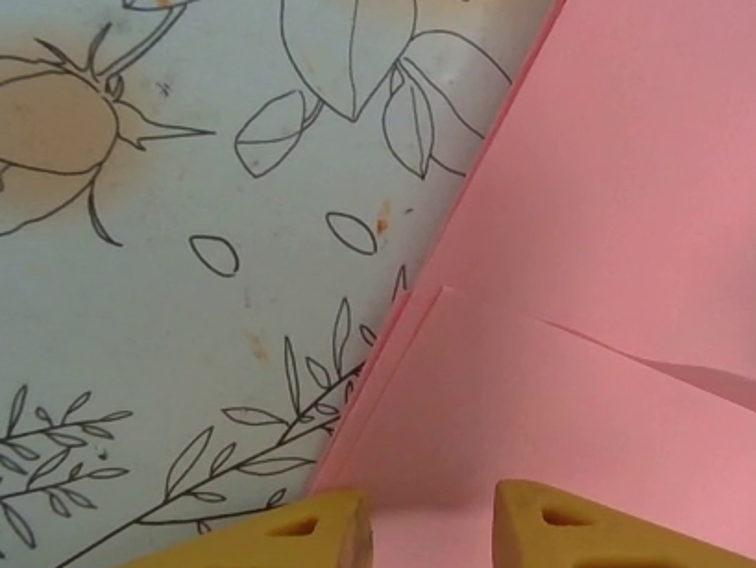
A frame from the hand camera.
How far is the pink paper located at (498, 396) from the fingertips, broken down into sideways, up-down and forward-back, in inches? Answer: right 0.4 / up 0.5 / forward 0.3
